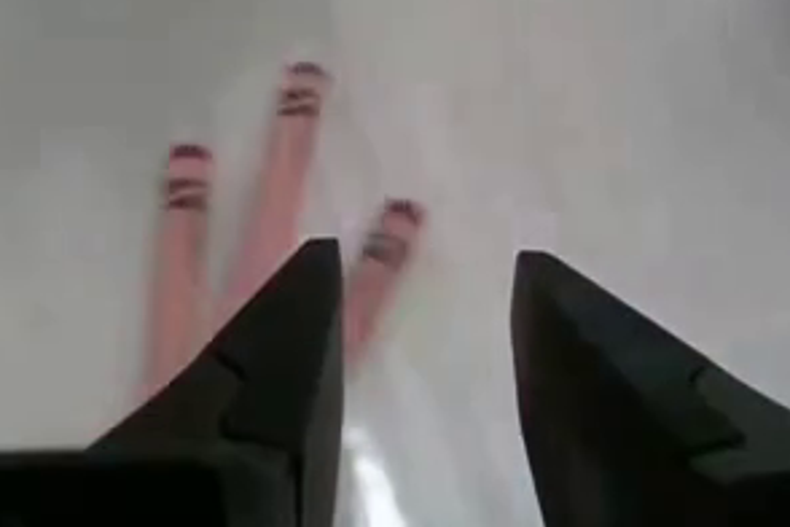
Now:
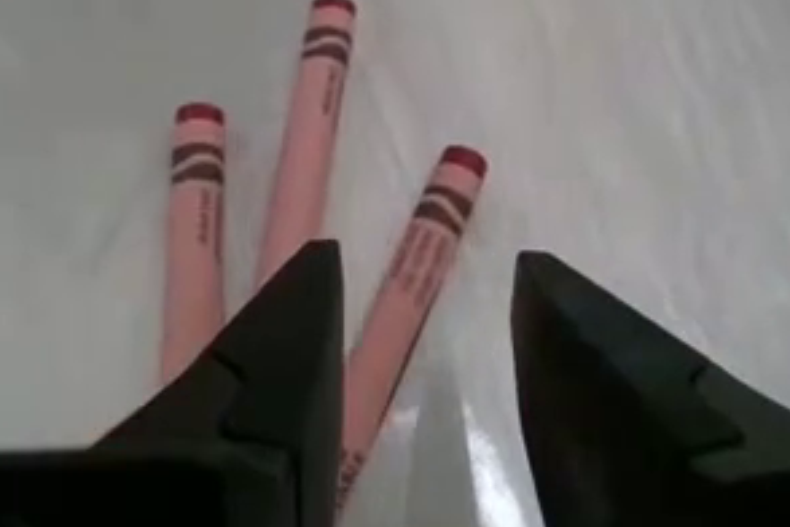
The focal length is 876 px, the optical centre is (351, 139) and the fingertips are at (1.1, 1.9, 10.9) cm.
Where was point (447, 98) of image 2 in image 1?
[392, 159]
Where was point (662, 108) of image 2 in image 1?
[576, 180]
